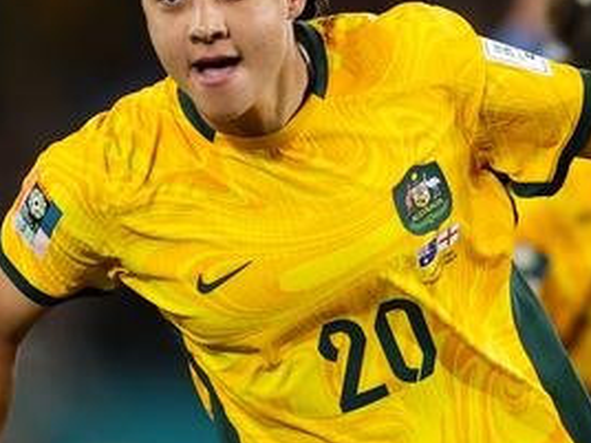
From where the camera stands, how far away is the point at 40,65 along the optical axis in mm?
32286

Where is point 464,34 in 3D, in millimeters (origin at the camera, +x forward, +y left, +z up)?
(9526, -295, 328)

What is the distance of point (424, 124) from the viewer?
9364mm

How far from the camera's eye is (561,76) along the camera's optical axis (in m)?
9.53

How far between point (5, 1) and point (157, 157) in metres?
23.4

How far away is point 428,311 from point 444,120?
33cm

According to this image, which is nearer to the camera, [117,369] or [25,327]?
[25,327]

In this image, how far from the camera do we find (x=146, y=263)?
9391 millimetres

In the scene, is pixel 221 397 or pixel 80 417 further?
pixel 80 417

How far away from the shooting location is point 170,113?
9491 mm

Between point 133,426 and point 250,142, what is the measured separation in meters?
18.9

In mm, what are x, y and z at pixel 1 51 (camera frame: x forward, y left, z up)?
(32385, 1747, 1008)

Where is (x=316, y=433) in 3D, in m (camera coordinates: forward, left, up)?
(9.42, -0.04, -0.37)

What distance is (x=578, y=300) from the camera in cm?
1180

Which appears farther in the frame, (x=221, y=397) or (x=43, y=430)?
(x=43, y=430)

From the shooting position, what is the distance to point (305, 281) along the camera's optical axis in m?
9.22

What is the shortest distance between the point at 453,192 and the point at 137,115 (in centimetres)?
57

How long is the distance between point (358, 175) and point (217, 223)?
0.84 feet

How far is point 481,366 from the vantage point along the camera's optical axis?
952 centimetres

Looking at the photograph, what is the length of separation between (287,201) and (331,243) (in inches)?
4.9

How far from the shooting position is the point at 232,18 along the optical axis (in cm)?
901
